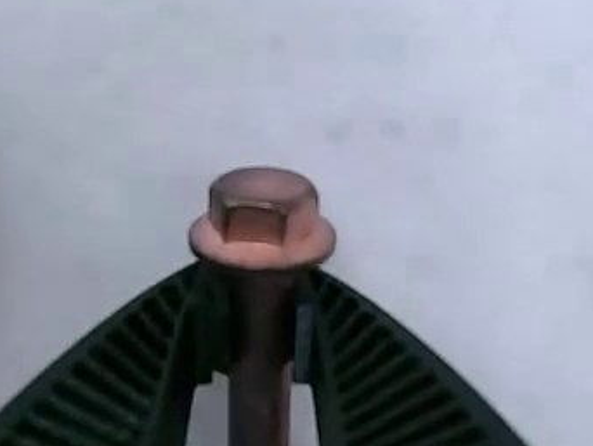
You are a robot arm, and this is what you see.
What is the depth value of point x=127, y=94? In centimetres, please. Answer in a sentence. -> Point x=127, y=94 is at a depth of 14.6 cm.
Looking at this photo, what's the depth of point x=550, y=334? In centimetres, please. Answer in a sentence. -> Judging by eye, point x=550, y=334 is 15.1 cm from the camera.
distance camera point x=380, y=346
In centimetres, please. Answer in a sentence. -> From where the picture was taken, point x=380, y=346 is about 10.9 cm away.
